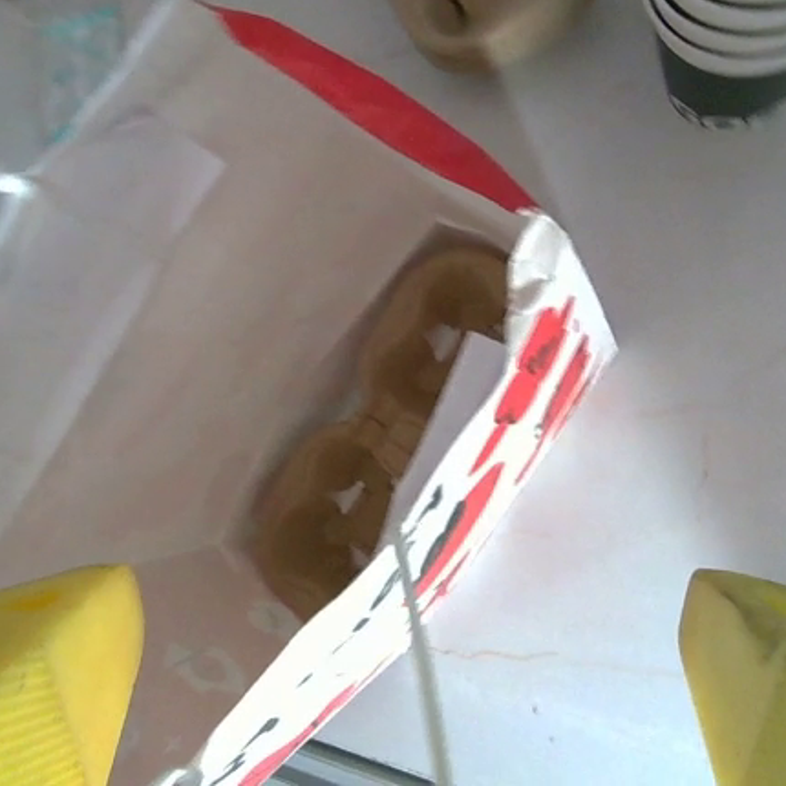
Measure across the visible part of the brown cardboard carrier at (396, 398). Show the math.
True size ≈ 22.0 cm
Endpoints: (272, 591), (491, 251)
Apparent size = sqrt((491 - 272)^2 + (591 - 251)^2) = 404 px
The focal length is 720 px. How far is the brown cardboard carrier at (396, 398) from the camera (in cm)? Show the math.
Depth = focal length * true size / apparent size = 720 * 22.0 / 404 = 39.2 cm
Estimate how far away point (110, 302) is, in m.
0.22
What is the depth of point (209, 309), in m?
0.28
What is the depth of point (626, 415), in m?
0.38
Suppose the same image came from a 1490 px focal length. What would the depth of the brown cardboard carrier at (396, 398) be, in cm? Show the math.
Depth = focal length * true size / apparent size = 1490 * 22.0 / 404 = 81.1 cm
